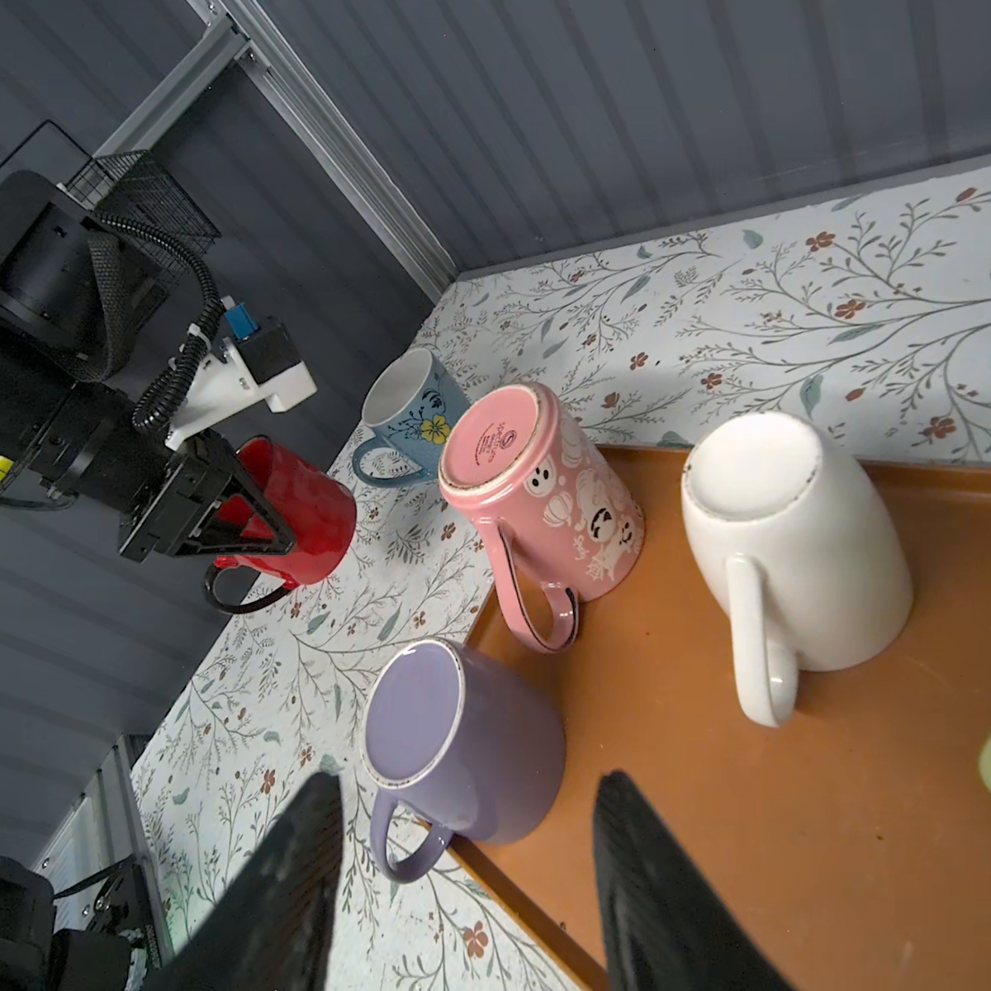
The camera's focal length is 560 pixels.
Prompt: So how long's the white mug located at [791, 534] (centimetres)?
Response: 11.6 centimetres

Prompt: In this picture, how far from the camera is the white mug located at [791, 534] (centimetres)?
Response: 20.7 centimetres

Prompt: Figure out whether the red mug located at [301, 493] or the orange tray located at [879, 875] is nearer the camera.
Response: the orange tray

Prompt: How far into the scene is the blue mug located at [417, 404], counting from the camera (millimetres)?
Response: 441 millimetres

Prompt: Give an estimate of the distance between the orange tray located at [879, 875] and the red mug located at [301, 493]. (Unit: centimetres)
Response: 36.0 centimetres

